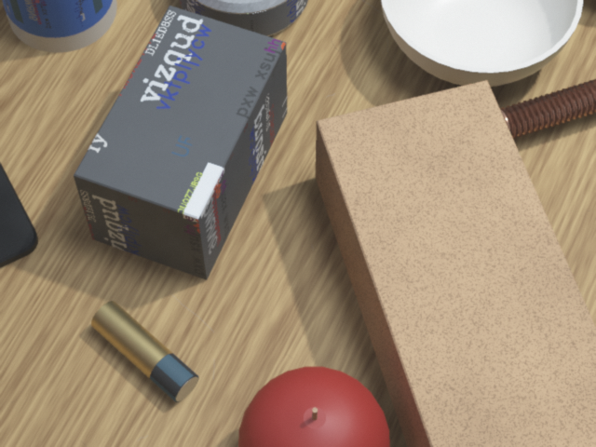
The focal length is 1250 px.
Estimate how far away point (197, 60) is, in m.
0.689
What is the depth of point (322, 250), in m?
0.711
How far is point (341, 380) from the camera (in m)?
0.607
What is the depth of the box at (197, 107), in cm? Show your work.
Actual span ~ 14.0 cm
Opposite edges: (128, 252), (236, 27)
Span in the image = sqrt((236 - 128)**2 + (252 - 27)**2) = 250 px
Depth = focal length * actual span / span in the image = 1250 * 14.0 / 250 = 70.0 cm
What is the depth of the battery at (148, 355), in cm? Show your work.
Actual span ~ 6.7 cm
Opposite edges: (98, 310), (190, 392)
Span in the image = sqrt((190 - 98)**2 + (392 - 310)**2) = 123 px
Depth = focal length * actual span / span in the image = 1250 * 6.7 / 123 = 68.1 cm
